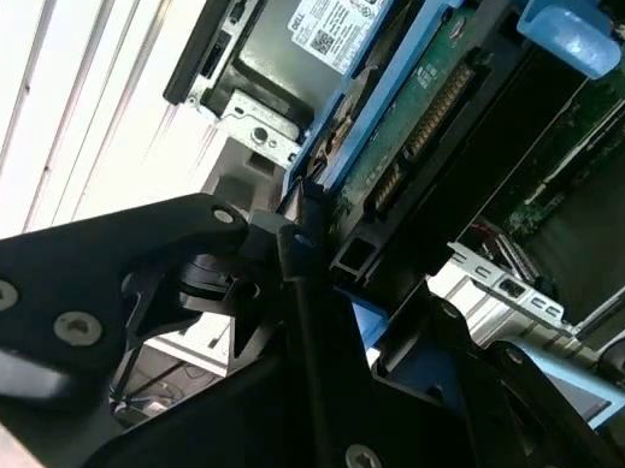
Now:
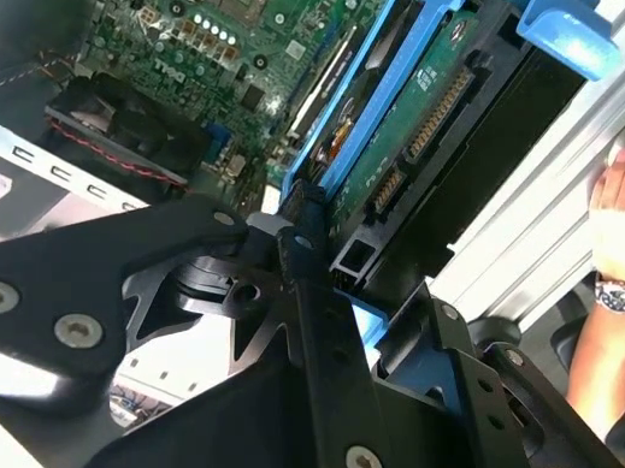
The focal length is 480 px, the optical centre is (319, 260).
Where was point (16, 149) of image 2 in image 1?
hidden
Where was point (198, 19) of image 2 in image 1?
hidden
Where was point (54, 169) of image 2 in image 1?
hidden
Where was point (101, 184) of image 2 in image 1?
hidden
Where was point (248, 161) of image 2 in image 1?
hidden
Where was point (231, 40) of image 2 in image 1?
hidden
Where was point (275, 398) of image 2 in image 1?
on the gripper
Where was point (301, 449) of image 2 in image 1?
on the gripper
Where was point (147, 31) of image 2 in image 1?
hidden
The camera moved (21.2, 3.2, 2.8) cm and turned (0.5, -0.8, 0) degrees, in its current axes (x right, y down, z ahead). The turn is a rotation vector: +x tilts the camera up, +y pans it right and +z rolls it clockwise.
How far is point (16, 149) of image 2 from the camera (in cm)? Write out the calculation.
Same point in image 1: hidden, so can't triangulate
Depth by eye ≈ 27.2 cm
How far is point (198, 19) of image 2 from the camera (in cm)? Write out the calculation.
Same point in image 1: hidden, so can't triangulate
Depth by eye ≈ 36.6 cm
